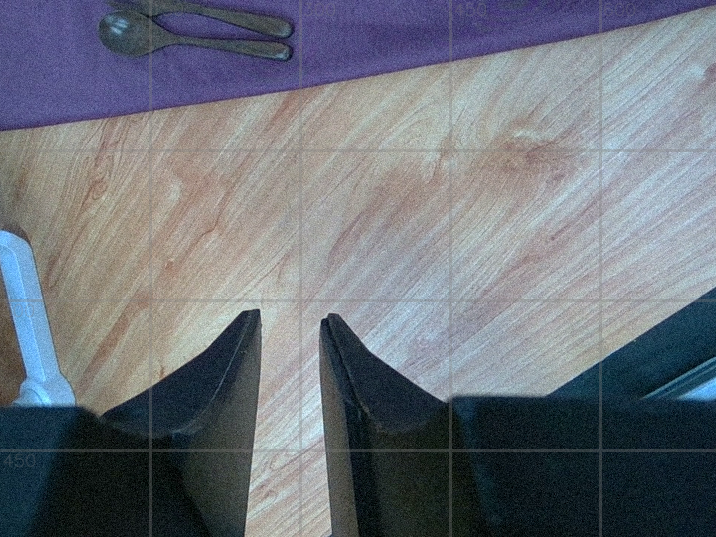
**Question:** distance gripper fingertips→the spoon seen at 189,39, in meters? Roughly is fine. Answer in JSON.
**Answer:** {"result_m": 0.28}

